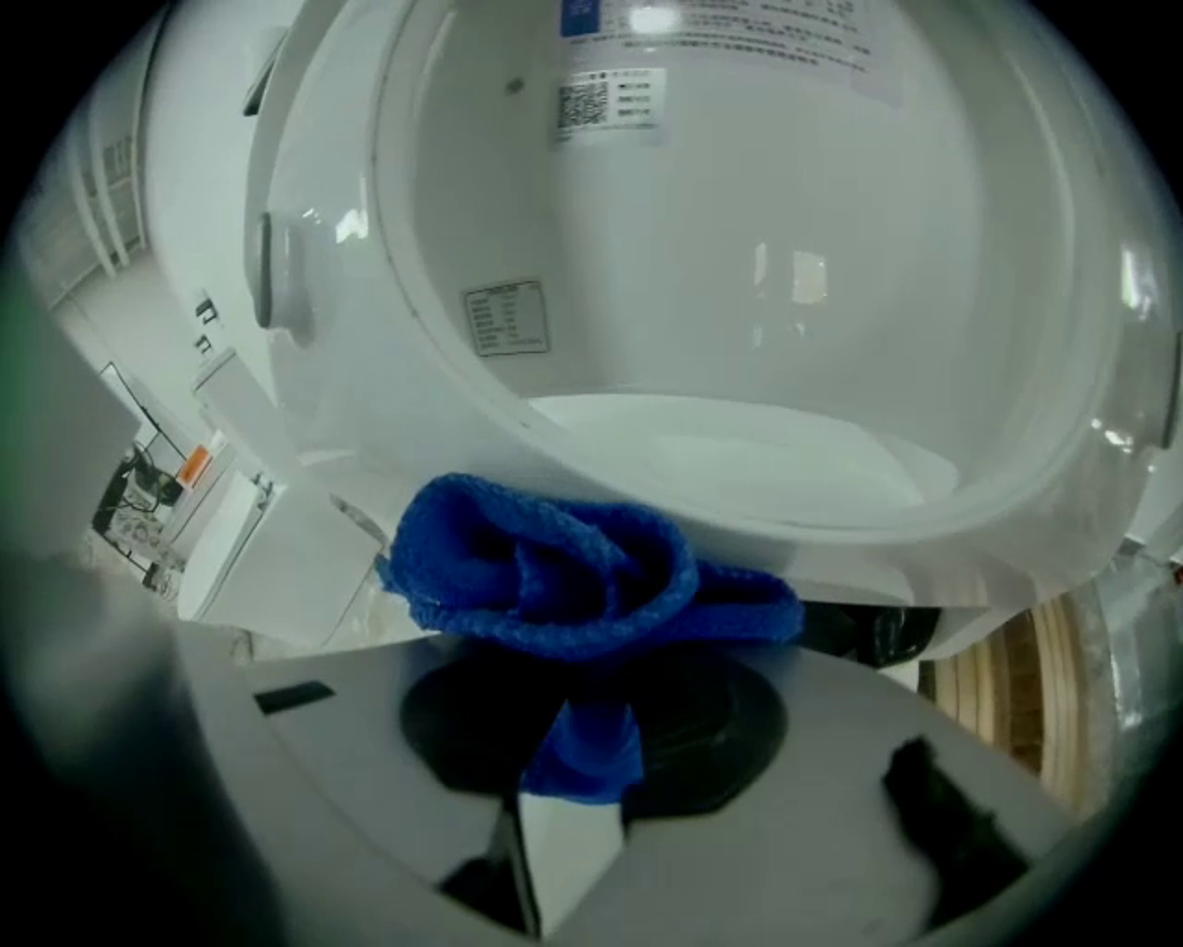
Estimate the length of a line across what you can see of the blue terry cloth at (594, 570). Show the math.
True span ≈ 5.3 cm
Edges: (579, 659), (606, 503)
Span in the image = sqrt((606 - 579)^2 + (659 - 503)^2) = 158 px
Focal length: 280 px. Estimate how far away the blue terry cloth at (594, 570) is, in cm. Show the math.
Depth = focal length * true span / span in the image = 280 * 5.3 / 158 = 9.4 cm
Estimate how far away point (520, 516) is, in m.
0.09
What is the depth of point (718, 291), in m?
0.10
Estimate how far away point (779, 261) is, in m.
0.08
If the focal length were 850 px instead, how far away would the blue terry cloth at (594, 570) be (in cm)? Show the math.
Depth = focal length * true span / span in the image = 850 * 5.3 / 158 = 28.5 cm
